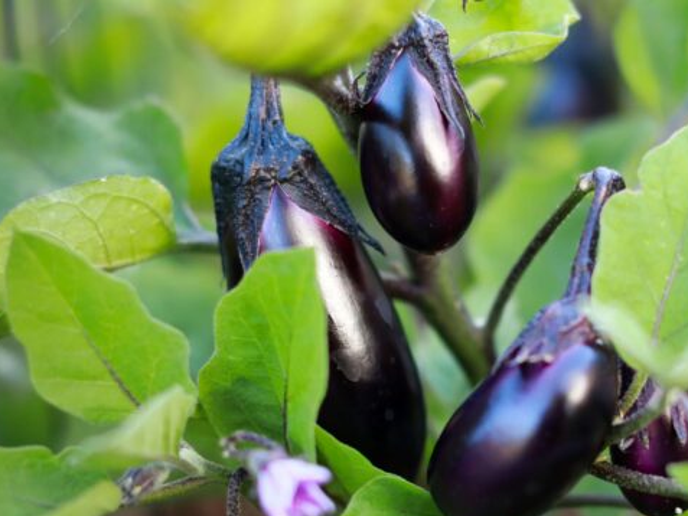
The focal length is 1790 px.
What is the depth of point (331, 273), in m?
0.619
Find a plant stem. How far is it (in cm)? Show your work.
Position in the image: (527, 263)
Opposite edges: (483, 346), (577, 186)
Apparent size = √((577 - 483)² + (346 - 186)²) = 186 px
True size ≈ 6.9 cm
Distance = focal length · true size / apparent size = 1790 · 6.9 / 186 = 66.4 cm
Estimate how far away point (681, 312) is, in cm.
57.7
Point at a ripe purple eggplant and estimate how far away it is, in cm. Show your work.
Position in the image: (345, 271)
Opposite edges: (253, 81), (414, 476)
Apparent size = √((414 - 253)² + (476 - 81)²) = 427 px
True size ≈ 15.0 cm
Distance = focal length · true size / apparent size = 1790 · 15.0 / 427 = 62.9 cm
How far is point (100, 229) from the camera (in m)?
0.671
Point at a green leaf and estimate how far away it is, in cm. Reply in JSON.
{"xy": [671, 250], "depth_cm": 58.2}
